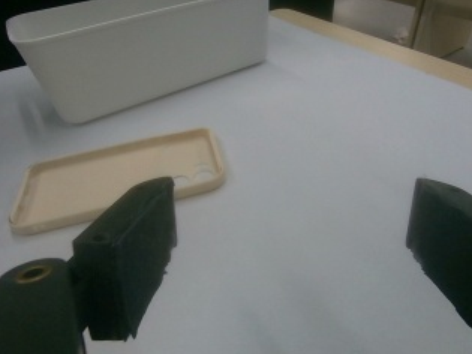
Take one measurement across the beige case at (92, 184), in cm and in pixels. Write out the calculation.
Real size ≈ 17.1 cm
Edges: (16, 203), (219, 153)
Size in the image = √((219 - 16)² + (203 - 153)²) = 209 px
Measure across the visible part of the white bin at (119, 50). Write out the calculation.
Real size ≈ 25.6 cm
Edges: (33, 71), (266, 25)
Size in the image = √((266 - 33)² + (71 - 25)²) = 237 px
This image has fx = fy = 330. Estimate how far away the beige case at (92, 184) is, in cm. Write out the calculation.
Depth = focal length × real size / size in the image = 330 × 17.1 / 209 = 27.0 cm
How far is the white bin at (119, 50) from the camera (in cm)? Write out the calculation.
Depth = focal length × real size / size in the image = 330 × 25.6 / 237 = 35.6 cm
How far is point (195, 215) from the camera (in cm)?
25.2
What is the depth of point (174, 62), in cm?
36.4
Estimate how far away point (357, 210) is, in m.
0.248
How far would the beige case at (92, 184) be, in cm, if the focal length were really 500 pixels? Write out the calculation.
Depth = focal length × real size / size in the image = 500 × 17.1 / 209 = 40.9 cm
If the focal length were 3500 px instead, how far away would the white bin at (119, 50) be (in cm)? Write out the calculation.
Depth = focal length × real size / size in the image = 3500 × 25.6 / 237 = 378.1 cm
